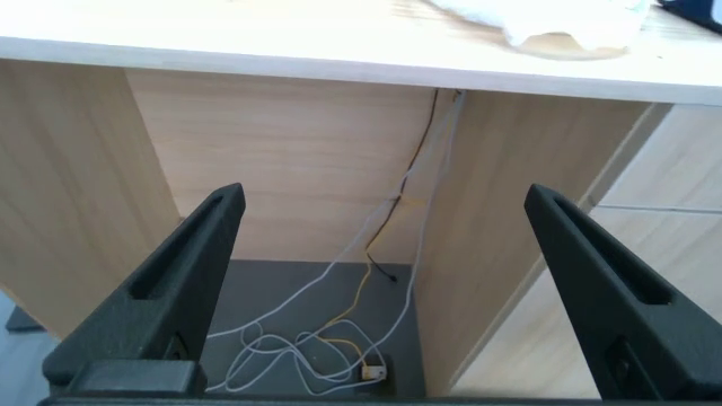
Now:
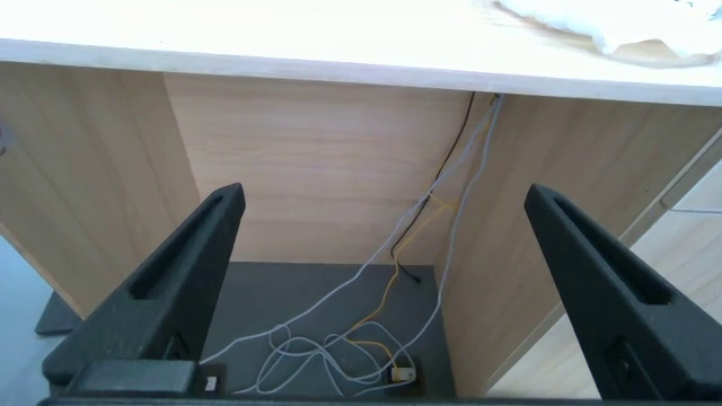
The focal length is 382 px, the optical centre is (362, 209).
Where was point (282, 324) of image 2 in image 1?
[253, 321]
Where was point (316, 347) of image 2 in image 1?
[287, 345]
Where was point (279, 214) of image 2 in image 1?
[251, 212]
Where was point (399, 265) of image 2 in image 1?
[374, 263]
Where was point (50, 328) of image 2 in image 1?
[19, 326]
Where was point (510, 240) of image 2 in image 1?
[470, 238]
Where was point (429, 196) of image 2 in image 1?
[400, 194]
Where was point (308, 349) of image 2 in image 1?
[279, 346]
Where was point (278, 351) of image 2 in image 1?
[248, 348]
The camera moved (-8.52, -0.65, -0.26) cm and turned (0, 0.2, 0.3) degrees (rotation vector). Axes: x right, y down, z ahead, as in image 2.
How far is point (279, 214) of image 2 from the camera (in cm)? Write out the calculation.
Match in image 1: (251, 212)
Lens distortion: small
Corrected for the turn = (251, 212) rotated by (0, -0.2, -0.3) degrees = (250, 213)
Shift in x = 250 − 279 = -29 px
Pixels from centre = 250 − 362 = -112 px
Depth = (focal length × move right − pixels from centre × move ahead) / shift = (382 × (-8.52) − (-112) × (-0.26)) / (-29) = (-3254.64 − 29.12) / (-29) = -3283.76 / (-29) = 113.2 cm
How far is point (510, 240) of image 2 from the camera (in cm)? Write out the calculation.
Match in image 1: (470, 238)
Lens distortion: small
Corrected for the turn = (470, 238) rotated by (0, -0.2, -0.3) degrees = (469, 237)
Shift in x = 469 − 510 = -41 px
Pixels from centre = 469 − 362 = 107 px
Depth = (focal length × move right − pixels from centre × move ahead) / shift = (382 × (-8.52) − 107 × (-0.26)) / (-41) = (-3254.64 − (-27.82)) / (-41) = -3226.82 / (-41) = 78.7 cm
